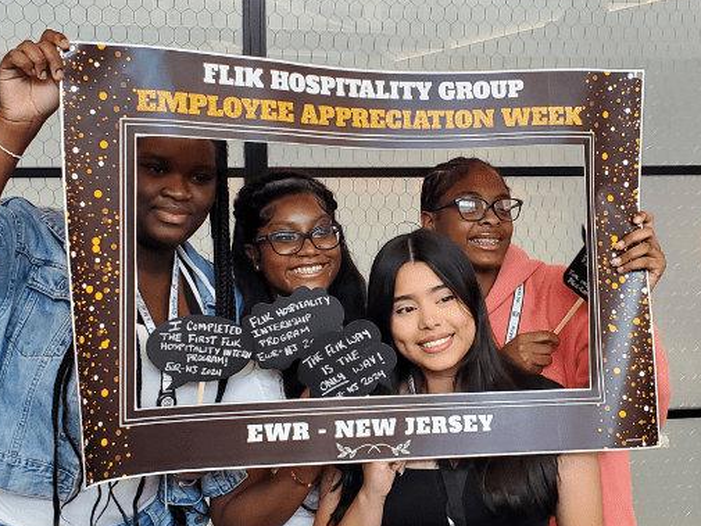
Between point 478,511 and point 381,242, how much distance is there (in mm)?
541

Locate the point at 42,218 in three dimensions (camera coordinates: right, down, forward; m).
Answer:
(-0.55, -0.08, 1.36)

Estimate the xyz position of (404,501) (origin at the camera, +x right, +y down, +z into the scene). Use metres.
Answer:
(0.10, 0.45, 1.49)

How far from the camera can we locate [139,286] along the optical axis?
132cm

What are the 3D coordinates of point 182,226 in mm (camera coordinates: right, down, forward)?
(-296, -64, 1349)

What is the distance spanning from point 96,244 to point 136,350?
7.5 inches

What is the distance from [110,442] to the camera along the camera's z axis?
1.28 metres

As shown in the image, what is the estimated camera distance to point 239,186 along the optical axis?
1546 mm

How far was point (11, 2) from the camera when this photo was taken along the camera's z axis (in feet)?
6.14

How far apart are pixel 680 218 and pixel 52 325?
1808 millimetres

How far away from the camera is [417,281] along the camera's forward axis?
1.44 metres

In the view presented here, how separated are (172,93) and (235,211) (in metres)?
0.24

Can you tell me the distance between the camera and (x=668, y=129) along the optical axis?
227cm

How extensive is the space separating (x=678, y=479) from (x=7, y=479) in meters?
1.98

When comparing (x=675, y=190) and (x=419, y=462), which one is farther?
(x=675, y=190)

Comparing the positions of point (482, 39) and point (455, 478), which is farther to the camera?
point (482, 39)

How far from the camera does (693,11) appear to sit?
2253 millimetres

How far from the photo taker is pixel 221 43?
1969 mm

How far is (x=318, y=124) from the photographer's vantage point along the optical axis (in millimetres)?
1371

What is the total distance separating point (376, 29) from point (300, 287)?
96 cm

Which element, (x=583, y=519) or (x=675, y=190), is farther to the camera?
(x=675, y=190)
